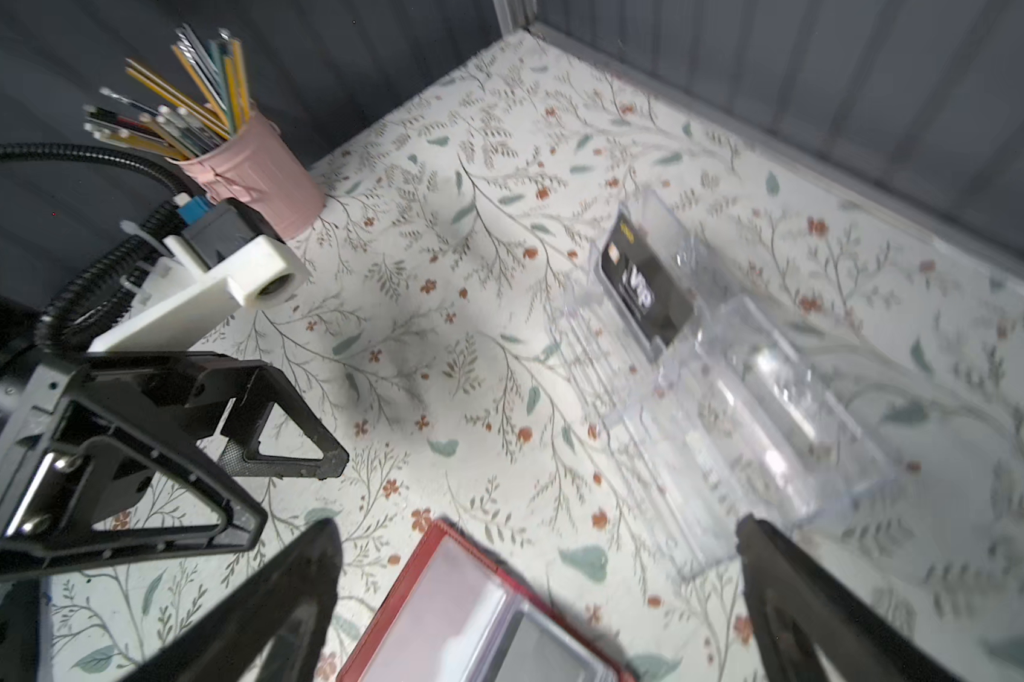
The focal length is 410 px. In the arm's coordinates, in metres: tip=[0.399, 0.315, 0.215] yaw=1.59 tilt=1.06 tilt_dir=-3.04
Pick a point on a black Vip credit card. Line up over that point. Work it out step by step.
Black Vip credit card: at (658, 306)
Going straight down, the gripper lands at: (597, 585)
Gap right in the picture ≈ 0.052 m
Gap up in the picture ≈ 0.136 m
Picture right, in the arm's axes = (cos(yaw), sin(yaw)) = (cos(1.59), sin(1.59)) = (-0.019, 1.000)
Picture up, in the arm's axes = (-sin(yaw), cos(yaw)) = (-1.000, -0.019)
Move = gap right × picture right + gap up × picture up = 0.052 × (-0.019, 1.000) + 0.136 × (-1.000, -0.019) = (-0.137, 0.049) m
Goal = tip + move = (0.399, 0.315) + (-0.137, 0.049) = (0.262, 0.364) m
Distance to move = √((-0.137)² + 0.049²) = 0.145 m
Lined up already (within 0.02 m)? 0.145 ≥ 0.02, so no
